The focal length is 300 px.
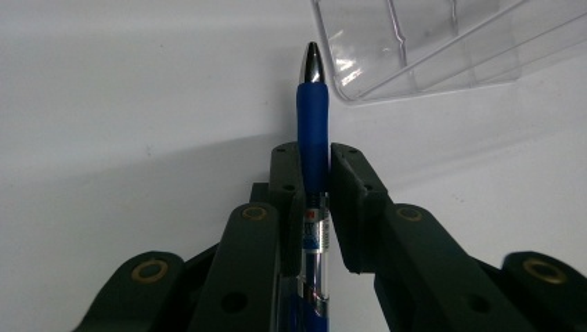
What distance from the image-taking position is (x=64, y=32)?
0.324 ft

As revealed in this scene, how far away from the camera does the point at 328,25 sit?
0.132 meters

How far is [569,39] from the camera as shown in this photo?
19.2 cm

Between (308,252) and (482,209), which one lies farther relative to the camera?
(482,209)

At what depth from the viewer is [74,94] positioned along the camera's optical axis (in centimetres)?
9.8

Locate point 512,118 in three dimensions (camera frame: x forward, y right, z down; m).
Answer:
(0.164, 0.121, -0.026)

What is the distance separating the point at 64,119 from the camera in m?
0.096

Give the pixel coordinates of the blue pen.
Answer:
(313, 111)

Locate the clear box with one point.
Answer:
[416,49]

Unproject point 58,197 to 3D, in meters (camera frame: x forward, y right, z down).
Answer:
(0.093, -0.073, 0.010)

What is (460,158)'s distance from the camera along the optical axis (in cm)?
14.8

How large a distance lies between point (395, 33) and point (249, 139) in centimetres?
8.8

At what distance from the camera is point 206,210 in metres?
0.107

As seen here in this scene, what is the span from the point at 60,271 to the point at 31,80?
0.060 meters

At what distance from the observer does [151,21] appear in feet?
0.357

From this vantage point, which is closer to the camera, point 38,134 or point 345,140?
point 38,134

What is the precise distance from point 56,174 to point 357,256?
0.095m

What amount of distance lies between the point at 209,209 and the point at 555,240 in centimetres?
18.7

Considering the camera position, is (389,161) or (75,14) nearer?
(75,14)
